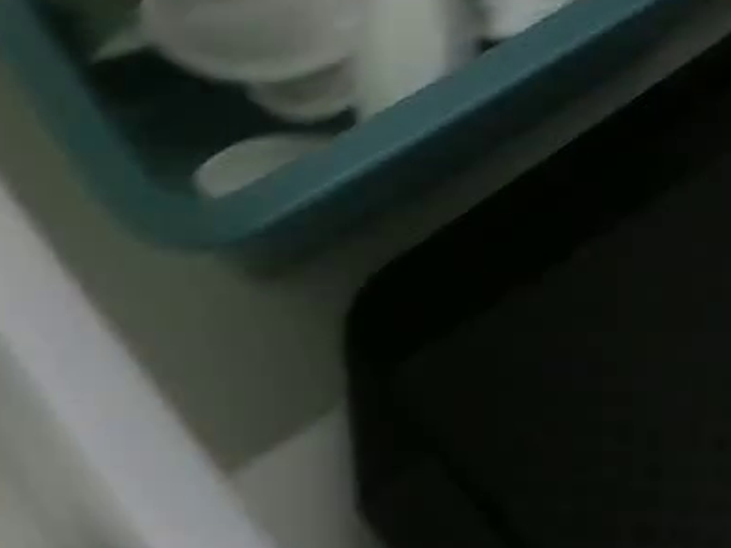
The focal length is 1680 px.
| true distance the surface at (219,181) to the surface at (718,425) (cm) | 16.8 |
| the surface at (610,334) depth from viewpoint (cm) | 52.1 |
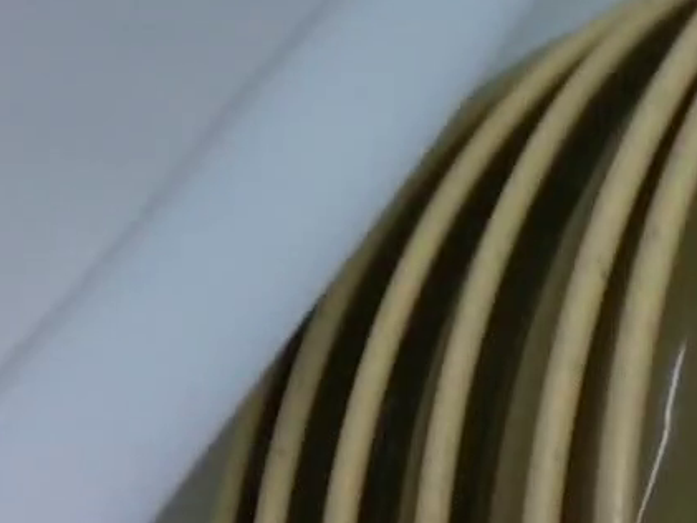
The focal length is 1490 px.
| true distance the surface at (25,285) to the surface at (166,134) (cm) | 4.7 |
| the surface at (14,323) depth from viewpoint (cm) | 29.8 |
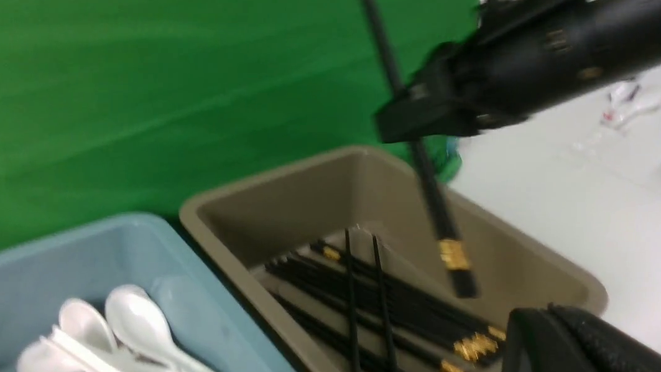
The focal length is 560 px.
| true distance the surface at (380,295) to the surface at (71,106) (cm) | 29.9 |
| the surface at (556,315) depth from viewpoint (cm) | 10.8 |
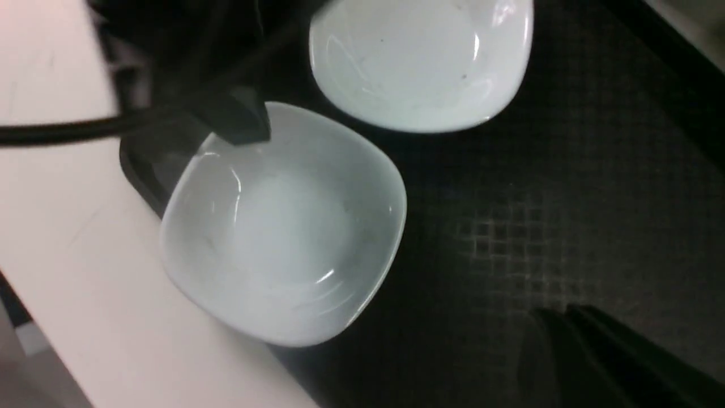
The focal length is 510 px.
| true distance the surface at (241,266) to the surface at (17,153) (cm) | 17.0 |
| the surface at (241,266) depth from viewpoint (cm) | 31.0 |
